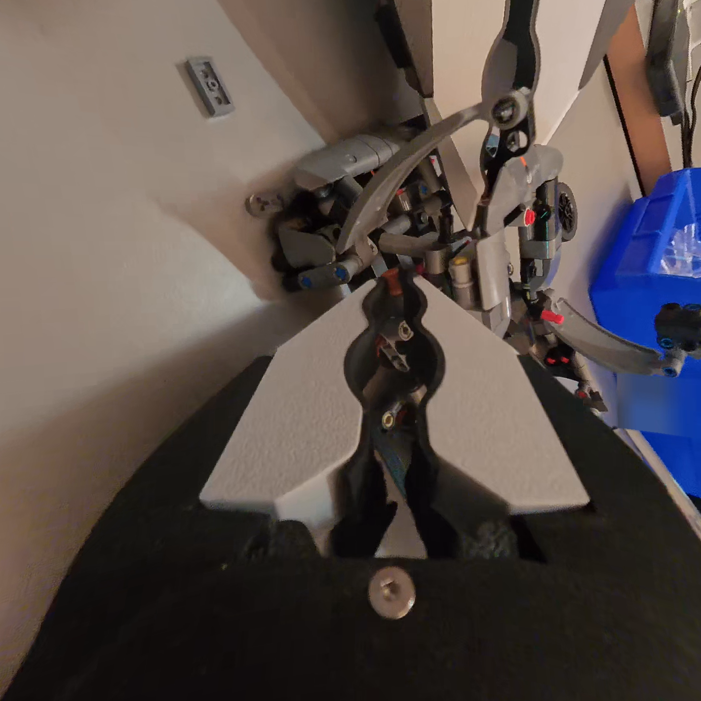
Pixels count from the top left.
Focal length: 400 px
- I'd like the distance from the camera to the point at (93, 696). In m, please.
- Approx. 0.048 meters
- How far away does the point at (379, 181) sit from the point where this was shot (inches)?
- Approx. 4.2 inches
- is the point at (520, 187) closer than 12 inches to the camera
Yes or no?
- Yes
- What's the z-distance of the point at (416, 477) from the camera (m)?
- Approx. 0.158 meters
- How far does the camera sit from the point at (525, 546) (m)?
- Approx. 0.059 meters
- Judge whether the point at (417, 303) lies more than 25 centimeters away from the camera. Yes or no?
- No
